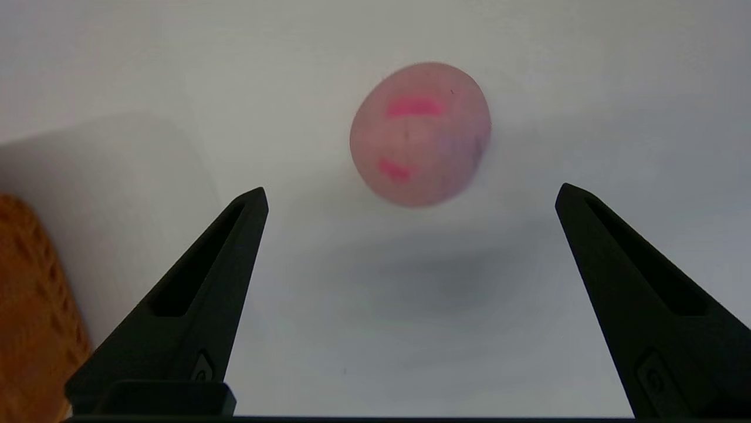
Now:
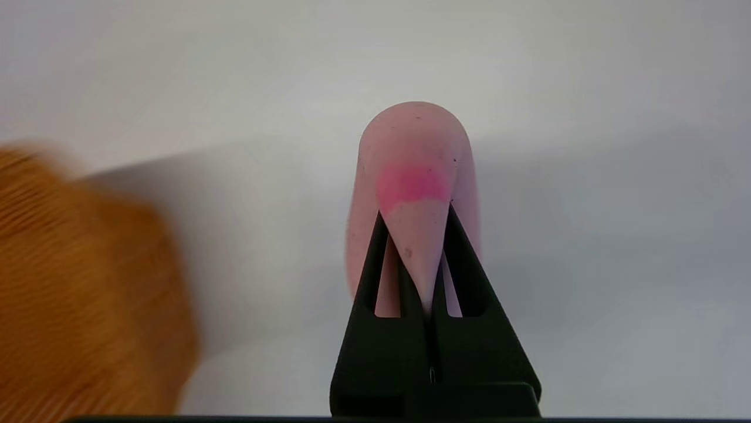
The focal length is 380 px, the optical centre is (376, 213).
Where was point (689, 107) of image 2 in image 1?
[585, 67]
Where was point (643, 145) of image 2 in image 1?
[544, 108]
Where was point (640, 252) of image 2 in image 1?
[548, 218]
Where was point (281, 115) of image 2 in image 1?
[159, 88]
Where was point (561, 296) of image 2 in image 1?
[474, 268]
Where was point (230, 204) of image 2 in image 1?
[109, 193]
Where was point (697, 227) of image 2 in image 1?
[599, 189]
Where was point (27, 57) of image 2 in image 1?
out of view
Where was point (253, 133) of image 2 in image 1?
[128, 110]
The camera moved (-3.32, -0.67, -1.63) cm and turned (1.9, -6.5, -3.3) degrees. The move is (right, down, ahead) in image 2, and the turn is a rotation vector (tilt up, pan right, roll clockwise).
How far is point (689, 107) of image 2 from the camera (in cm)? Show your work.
Match in image 1: (585, 67)
Lens distortion: small
Corrected for the turn = (585, 67) rotated by (-1.9, 6.5, 3.3) degrees = (651, 85)
Disparity in x = 651 - 689 = -38 px
Pixels from centre = 651 - 376 = 275 px
Depth = (focal length * move right - pixels from centre * move ahead) / disparity = (380 * (-3.32) - 275 * (-1.63)) / (-38) = (-1261.6 - (-448.25)) / (-38) = -813.35 / (-38) = 21.4 cm
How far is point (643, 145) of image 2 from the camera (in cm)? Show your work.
Match in image 1: (544, 108)
Lens distortion: small
Corrected for the turn = (544, 108) rotated by (-1.9, 6.5, 3.3) degrees = (603, 127)
Disparity in x = 603 - 643 = -40 px
Pixels from centre = 603 - 376 = 227 px
Depth = (focal length * move right - pixels from centre * move ahead) / disparity = (380 * (-3.32) - 227 * (-1.63)) / (-40) = (-1261.6 - (-370.01)) / (-40) = -891.59 / (-40) = 22.3 cm
